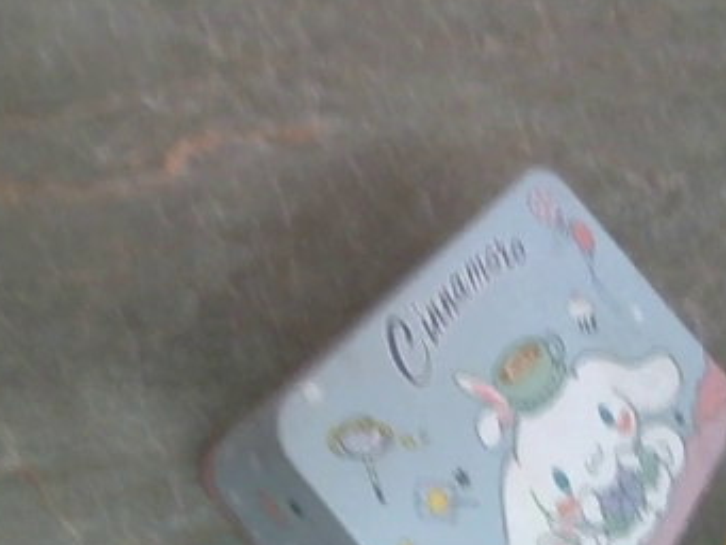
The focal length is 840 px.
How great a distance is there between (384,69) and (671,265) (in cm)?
19.8

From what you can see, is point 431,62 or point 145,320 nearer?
point 145,320

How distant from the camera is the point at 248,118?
0.378 metres

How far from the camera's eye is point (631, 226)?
18.96 inches

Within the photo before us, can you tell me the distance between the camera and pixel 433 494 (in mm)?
263

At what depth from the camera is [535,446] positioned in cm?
28.9

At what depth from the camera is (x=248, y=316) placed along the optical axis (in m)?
0.340

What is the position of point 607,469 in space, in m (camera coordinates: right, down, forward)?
(0.084, 0.068, 0.301)

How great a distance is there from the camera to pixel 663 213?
500 millimetres

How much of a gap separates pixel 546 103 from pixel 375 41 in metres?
0.113

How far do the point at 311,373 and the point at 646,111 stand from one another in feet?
1.187

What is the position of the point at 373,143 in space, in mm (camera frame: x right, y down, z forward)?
(5, -64, 410)

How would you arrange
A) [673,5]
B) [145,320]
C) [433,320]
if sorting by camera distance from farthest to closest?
[673,5], [145,320], [433,320]

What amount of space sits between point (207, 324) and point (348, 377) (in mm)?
88

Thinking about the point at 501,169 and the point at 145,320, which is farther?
the point at 501,169

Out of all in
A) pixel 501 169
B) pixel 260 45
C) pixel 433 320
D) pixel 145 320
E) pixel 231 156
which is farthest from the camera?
pixel 501 169

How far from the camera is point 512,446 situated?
0.933 ft

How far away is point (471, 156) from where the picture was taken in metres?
0.440

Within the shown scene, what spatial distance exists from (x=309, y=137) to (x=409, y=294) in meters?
0.133

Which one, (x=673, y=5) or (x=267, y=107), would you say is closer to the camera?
(x=267, y=107)

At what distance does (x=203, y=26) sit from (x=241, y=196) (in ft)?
0.297

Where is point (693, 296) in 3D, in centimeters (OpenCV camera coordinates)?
(18.3, 1.3, 48.2)

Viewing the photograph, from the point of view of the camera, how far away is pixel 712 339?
47.6 centimetres
